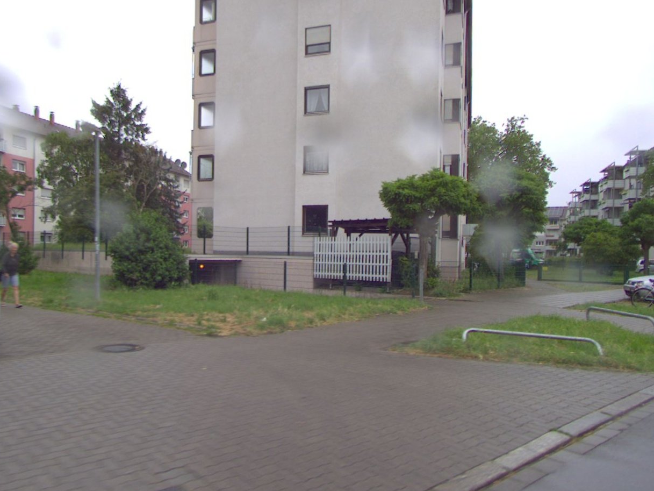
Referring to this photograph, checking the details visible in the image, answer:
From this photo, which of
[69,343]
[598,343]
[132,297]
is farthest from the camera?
[132,297]

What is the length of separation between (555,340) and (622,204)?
84.2m

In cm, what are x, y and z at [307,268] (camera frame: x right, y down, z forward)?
(-83, 89, 2183)

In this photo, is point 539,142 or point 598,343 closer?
point 598,343

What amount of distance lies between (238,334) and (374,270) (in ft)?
35.3

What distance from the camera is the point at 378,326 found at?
10.7m

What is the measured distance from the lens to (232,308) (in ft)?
39.2

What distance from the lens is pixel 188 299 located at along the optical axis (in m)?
13.7

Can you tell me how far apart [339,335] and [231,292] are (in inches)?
283

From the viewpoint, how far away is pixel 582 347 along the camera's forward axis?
8.56 metres

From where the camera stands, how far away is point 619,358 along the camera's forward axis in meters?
7.92

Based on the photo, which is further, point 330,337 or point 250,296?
point 250,296

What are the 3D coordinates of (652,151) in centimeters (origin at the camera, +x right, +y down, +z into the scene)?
(3913, -1095, 7052)

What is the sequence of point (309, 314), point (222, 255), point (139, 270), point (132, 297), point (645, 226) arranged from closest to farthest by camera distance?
1. point (309, 314)
2. point (132, 297)
3. point (139, 270)
4. point (222, 255)
5. point (645, 226)

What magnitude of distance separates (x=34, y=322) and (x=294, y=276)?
1307 cm

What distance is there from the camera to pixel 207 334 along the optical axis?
952 cm

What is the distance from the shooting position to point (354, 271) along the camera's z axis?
20445 mm

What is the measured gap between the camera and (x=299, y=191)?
1009 inches

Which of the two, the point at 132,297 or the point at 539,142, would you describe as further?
the point at 539,142

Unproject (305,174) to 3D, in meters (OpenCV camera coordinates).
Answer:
(-1.07, -3.26, 25.56)

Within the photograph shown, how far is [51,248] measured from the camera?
29.7m

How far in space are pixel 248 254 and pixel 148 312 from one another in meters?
12.5

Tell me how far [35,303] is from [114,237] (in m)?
4.95
